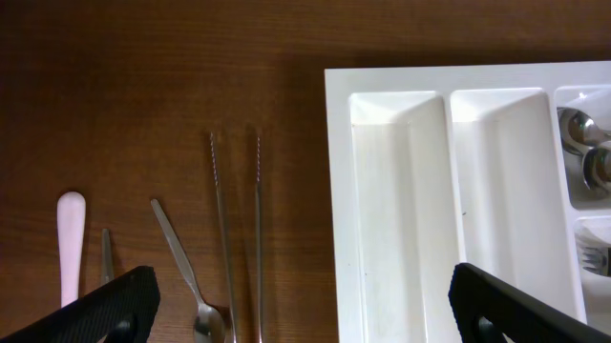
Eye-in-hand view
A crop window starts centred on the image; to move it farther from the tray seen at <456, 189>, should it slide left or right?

left

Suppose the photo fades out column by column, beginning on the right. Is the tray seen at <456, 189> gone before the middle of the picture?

yes

